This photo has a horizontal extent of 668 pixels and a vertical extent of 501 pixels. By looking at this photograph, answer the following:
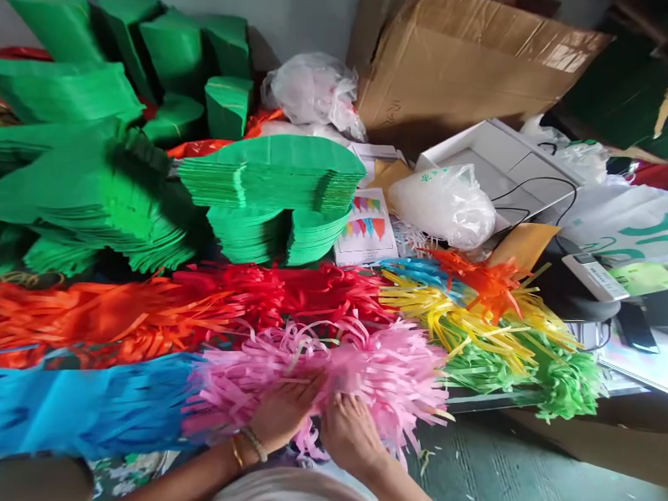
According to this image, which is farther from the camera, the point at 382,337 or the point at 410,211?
the point at 410,211

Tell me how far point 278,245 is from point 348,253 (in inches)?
6.32

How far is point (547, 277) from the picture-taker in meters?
0.600

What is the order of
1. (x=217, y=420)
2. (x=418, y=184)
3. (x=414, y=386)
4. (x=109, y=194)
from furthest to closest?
(x=418, y=184) > (x=414, y=386) > (x=217, y=420) > (x=109, y=194)

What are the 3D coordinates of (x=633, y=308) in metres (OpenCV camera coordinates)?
(0.853, 0.221, 0.716)

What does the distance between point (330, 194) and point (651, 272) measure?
0.766 meters

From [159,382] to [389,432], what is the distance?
1.232 ft

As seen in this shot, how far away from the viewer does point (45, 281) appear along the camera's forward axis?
0.483 metres

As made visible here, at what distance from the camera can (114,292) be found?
46.4 cm

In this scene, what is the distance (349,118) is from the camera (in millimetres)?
716

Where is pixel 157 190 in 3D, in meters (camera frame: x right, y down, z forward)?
(-0.286, -0.128, 0.445)

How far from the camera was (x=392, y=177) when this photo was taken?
732 mm

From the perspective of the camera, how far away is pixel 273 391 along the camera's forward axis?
1.293 feet

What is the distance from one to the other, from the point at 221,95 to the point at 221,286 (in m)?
0.615

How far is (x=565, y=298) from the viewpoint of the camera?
0.584 meters

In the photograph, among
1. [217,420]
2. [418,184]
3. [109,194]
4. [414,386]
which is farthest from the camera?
[418,184]

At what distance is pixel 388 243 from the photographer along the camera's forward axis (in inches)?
24.35

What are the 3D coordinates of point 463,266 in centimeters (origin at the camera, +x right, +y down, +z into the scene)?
(29.4, 4.9, 58.7)

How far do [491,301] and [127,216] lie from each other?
2.280 feet

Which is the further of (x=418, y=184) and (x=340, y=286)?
(x=418, y=184)

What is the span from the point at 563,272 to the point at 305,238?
2.002 ft

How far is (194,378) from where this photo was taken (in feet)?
1.326

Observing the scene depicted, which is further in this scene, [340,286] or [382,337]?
[340,286]
